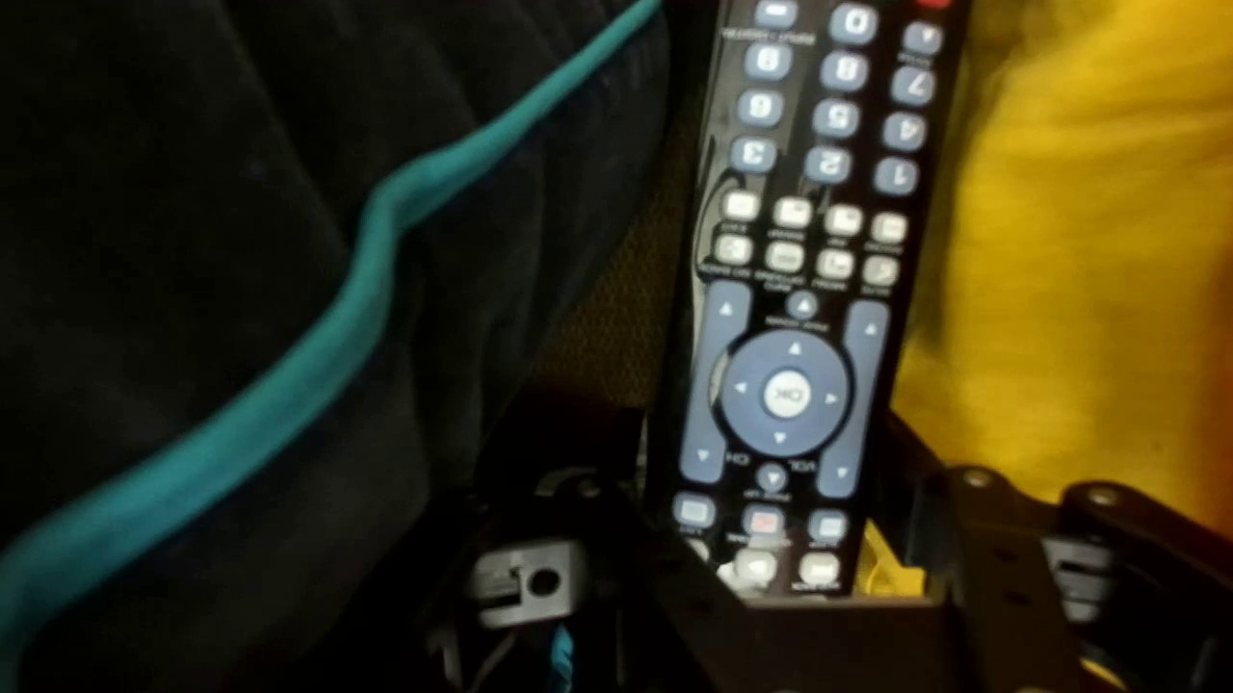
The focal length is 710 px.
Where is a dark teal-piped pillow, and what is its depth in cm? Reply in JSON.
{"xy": [242, 249], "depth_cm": 6.8}
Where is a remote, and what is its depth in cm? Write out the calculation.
Pixel: (785, 385)
Endpoints: (683, 270), (908, 306)
Apparent size = √((908 - 683)² + (306 - 270)²) = 228 px
Actual size ≈ 4.7 cm
Distance = focal length × actual size / apparent size = 710 × 4.7 / 228 = 14.6 cm
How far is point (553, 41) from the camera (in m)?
0.114
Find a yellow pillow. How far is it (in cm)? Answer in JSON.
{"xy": [1088, 290], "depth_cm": 14.0}
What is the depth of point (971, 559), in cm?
9.6
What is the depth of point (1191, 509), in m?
0.140
